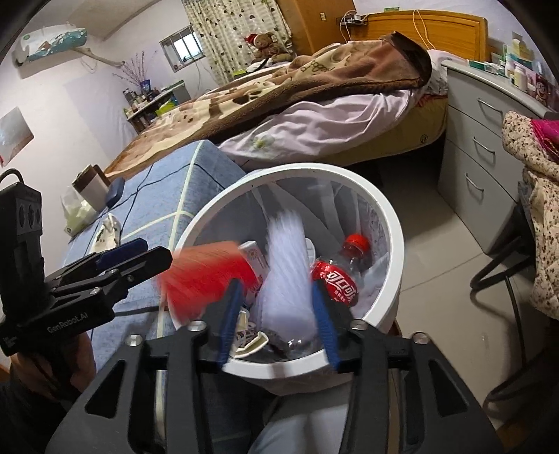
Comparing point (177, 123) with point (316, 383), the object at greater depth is point (177, 123).
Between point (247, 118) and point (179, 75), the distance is 98 inches.
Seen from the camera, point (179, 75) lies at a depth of 80 inches.
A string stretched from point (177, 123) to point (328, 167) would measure 44 inches.
